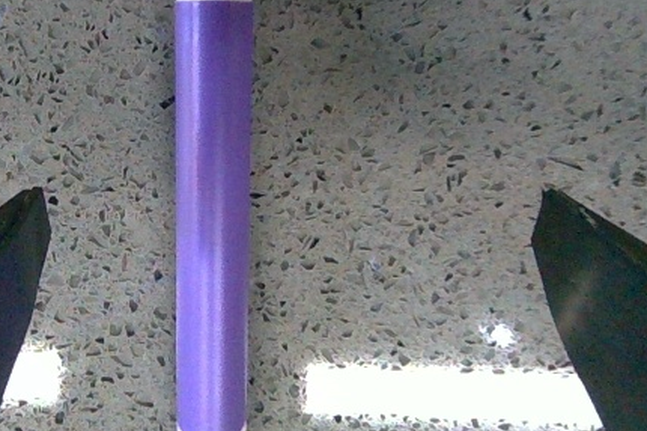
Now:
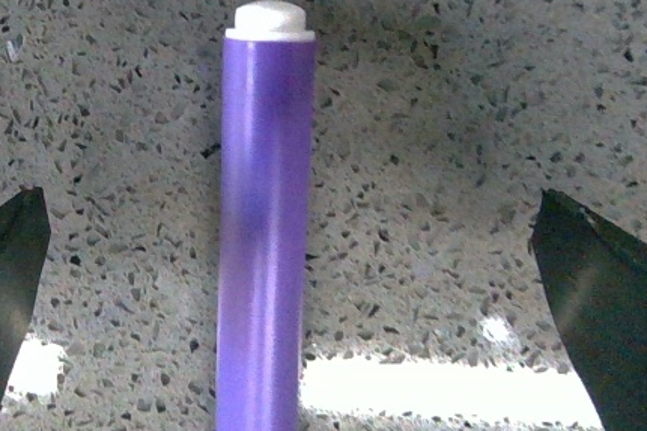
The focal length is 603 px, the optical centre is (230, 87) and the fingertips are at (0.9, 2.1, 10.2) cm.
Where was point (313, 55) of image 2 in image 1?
[252, 15]
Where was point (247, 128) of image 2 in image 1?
[195, 85]
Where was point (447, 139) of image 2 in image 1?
[373, 90]
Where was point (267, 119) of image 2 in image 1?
[212, 76]
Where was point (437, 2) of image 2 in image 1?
out of view
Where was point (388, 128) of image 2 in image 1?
[322, 81]
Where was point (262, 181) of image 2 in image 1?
[209, 136]
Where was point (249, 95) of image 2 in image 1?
[196, 50]
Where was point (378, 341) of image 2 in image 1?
[319, 270]
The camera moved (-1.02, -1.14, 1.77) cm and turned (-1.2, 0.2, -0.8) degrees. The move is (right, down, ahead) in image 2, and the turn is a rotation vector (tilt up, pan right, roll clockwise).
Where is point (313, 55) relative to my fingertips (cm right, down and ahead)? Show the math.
In image 1: (252, 15)
Lens distortion: small
Without the rotation = (252, 15) rotated by (1.2, -0.2, 0.8) degrees = (251, 2)
Disparity in x = 251 - 313 = -62 px
Pixels from centre = 251 - 230 = 21 px
Depth = (focal length × move right - pixels from centre × move ahead) / disparity = (603 × (-1.02) - 21 × 1.77) / (-62) = (-615.06 - 37.17) / (-62) = -652.23 / (-62) = 10.5 cm
Right of the camera = (x - centre x) × depth / focal length = (313 - 230) × 10.5 / 603 = 1.4 cm
Down from the camera = (y - centre y) × depth / focal length = (55 - 87) × 10.5 / 603 = -0.6 cm
From the fingertips = (right, down, depth) - fingertips = (1.4, -0.6, 10.5) - (0.9, 2.1, 10.2) = (0.5, -2.7, 0.3) cm
Between the fingers? no
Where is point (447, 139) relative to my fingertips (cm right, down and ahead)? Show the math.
In image 1: (373, 90)
Lens distortion: small
Without the rotation = (373, 90) rotated by (1.2, -0.2, 0.8) degrees = (371, 79)
Disparity in x = 371 - 447 = -76 px
Pixels from centre = 371 - 230 = 141 px
Depth = (focal length × move right - pixels from centre × move ahead) / disparity = (603 × (-1.02) - 141 × 1.77) / (-76) = (-615.06 - 249.57) / (-76) = -864.63 / (-76) = 11.4 cm
Right of the camera = (x - centre x) × depth / focal length = (447 - 230) × 11.4 / 603 = 4.1 cm
Down from the camera = (y - centre y) × depth / focal length = (139 - 87) × 11.4 / 603 = 1.0 cm
From the fingertips = (right, down, depth) - fingertips = (4.1, 1.0, 11.4) - (0.9, 2.1, 10.2) = (3.2, -1.1, 1.2) cm
Between the fingers? no
